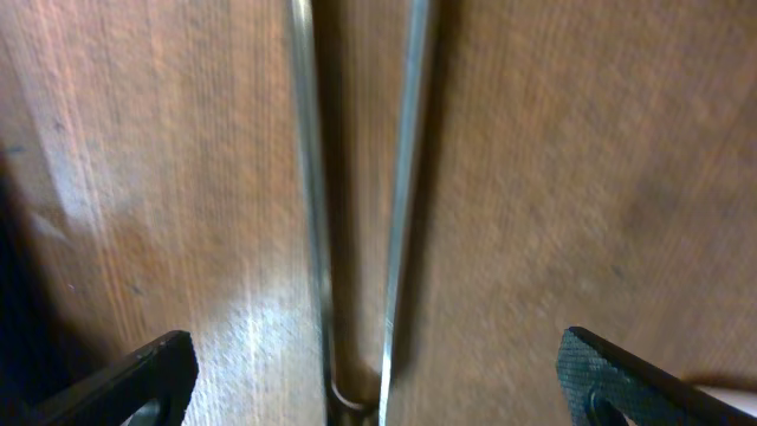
gripper lateral delta to the thin metal utensil at 311,153: left 0.8 inches
fingers to the thin metal utensil at 311,153 forward along the approach axis: 1.6 inches
hand-cam up/down offset from the gripper axis to the thin metal utensil at 311,153: up 1.5 inches
